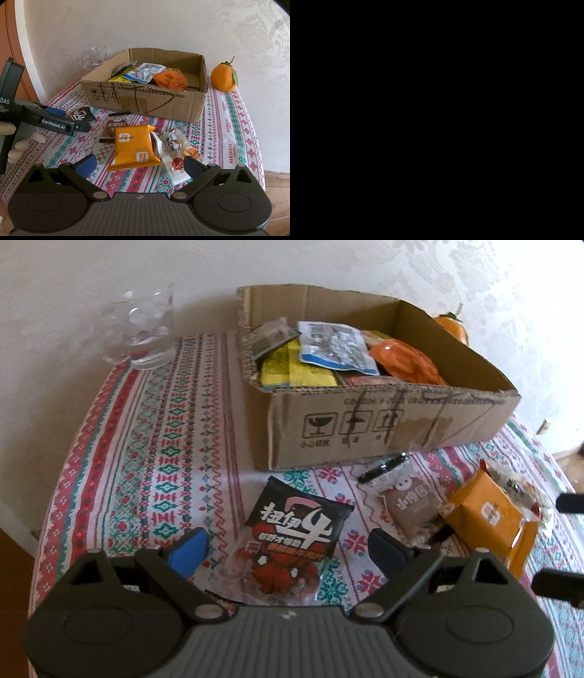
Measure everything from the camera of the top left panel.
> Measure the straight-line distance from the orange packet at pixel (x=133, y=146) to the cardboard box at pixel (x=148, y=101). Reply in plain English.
The distance separating the orange packet at pixel (x=133, y=146) and the cardboard box at pixel (x=148, y=101) is roughly 9.0 cm.
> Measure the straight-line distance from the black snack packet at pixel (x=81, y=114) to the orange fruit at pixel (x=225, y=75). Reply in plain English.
The distance separating the black snack packet at pixel (x=81, y=114) and the orange fruit at pixel (x=225, y=75) is roughly 37.2 cm.
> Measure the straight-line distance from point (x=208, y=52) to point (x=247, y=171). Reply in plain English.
The distance separating point (x=208, y=52) and point (x=247, y=171) is roughly 41.6 cm.
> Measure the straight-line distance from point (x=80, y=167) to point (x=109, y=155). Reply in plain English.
The distance separating point (x=80, y=167) and point (x=109, y=155) is roughly 11.2 cm.
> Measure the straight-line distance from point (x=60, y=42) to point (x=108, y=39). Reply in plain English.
The distance separating point (x=60, y=42) and point (x=108, y=39) is roughly 28.9 cm.
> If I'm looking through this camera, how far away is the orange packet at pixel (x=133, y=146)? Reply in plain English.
From the viewpoint of this photo, the orange packet at pixel (x=133, y=146) is 18.4 cm away.
